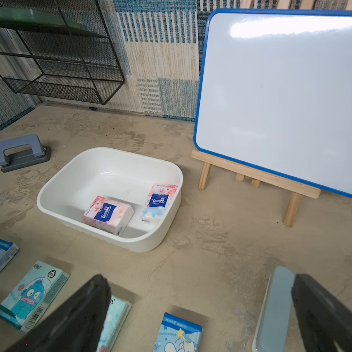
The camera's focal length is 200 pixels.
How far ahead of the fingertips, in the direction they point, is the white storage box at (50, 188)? Roughly 25.7 centimetres ahead of the tips.
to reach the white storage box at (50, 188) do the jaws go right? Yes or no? No.
